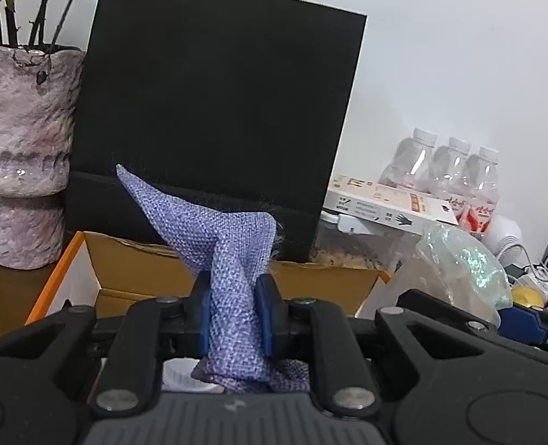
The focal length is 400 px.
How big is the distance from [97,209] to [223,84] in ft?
0.56

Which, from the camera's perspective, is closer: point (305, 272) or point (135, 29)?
point (135, 29)

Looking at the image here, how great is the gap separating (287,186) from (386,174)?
200 millimetres

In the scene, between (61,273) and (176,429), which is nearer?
(176,429)

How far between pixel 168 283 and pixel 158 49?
8.96 inches

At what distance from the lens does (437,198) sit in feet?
1.66

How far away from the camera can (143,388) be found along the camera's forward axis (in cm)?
6.3

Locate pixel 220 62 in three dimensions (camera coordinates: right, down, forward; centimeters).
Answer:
(-4.7, -14.3, 33.8)

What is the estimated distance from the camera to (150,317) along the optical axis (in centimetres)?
9.0

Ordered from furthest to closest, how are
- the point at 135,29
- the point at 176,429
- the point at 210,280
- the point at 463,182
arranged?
the point at 463,182
the point at 135,29
the point at 210,280
the point at 176,429

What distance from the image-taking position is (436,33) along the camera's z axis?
466 millimetres

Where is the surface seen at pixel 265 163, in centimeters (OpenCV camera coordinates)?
(-0.8, -5.6, 37.7)

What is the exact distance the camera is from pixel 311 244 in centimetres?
41.8

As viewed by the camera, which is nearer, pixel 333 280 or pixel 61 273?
pixel 61 273

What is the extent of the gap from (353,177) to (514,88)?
305 mm

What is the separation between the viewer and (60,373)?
0.07m

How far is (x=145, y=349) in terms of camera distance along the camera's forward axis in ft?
0.25

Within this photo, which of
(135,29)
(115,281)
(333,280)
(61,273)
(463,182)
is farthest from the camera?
(463,182)

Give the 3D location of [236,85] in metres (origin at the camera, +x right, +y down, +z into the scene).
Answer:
(-0.033, -0.123, 0.347)

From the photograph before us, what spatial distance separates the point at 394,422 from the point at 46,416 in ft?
0.18

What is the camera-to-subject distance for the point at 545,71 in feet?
1.69

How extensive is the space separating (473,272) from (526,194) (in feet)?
1.85

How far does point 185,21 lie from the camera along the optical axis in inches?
12.60
